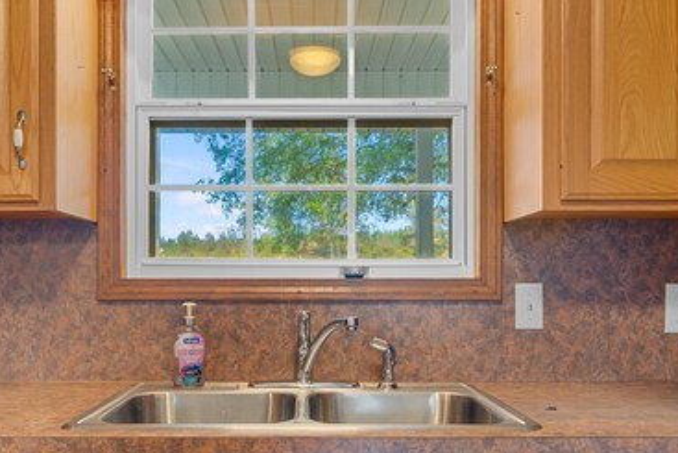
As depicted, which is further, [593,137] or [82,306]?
[82,306]

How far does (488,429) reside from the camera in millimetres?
1167

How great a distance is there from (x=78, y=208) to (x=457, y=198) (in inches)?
39.4

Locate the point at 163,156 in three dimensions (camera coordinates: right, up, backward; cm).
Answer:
(-50, 20, -184)

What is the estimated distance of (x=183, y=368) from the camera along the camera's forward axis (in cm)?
161

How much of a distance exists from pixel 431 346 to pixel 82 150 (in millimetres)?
1026

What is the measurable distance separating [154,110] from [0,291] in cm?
64

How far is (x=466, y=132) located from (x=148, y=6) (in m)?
0.95

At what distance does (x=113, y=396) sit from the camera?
1.49 m

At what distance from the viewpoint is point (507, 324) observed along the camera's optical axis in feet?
5.73

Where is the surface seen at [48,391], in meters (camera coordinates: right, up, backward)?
(-0.72, -0.41, -1.56)

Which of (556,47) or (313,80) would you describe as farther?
(313,80)

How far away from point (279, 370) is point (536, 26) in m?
1.04

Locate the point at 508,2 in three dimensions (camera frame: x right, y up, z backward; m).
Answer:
(0.44, 0.57, -1.76)

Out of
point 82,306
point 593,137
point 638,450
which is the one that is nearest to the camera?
point 638,450

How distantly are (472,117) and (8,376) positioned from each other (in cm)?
142

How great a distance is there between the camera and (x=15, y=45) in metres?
1.41

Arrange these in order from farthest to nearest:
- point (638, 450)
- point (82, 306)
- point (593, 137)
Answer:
1. point (82, 306)
2. point (593, 137)
3. point (638, 450)

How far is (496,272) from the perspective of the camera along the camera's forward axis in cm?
175

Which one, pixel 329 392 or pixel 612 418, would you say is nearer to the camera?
pixel 612 418

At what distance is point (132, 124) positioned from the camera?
1.79 meters

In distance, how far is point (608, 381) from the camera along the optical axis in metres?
1.73

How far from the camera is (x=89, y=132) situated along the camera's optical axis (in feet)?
5.50
